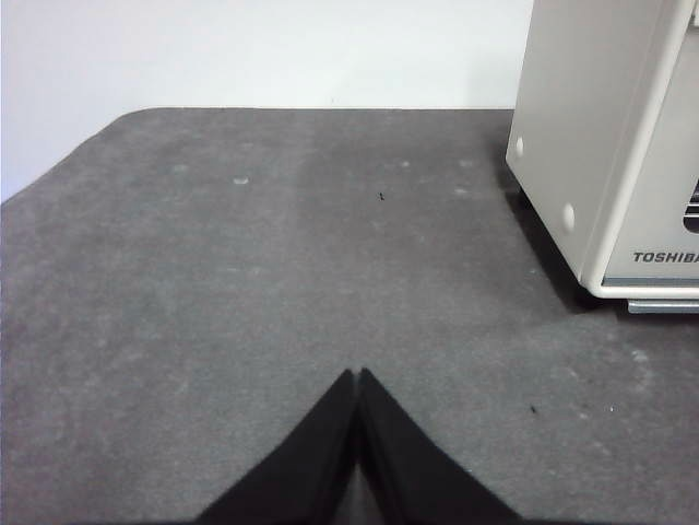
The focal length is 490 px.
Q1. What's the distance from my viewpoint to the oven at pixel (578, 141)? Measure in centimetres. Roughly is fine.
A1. 31 cm.

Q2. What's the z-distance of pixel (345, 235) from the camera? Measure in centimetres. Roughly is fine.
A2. 41 cm.

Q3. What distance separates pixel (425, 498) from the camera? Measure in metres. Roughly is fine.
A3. 0.07 m.

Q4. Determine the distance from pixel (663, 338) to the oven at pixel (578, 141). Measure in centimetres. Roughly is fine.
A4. 13 cm.

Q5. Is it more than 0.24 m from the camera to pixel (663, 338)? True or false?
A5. True.

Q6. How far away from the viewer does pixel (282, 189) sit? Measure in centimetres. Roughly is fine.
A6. 49 cm.

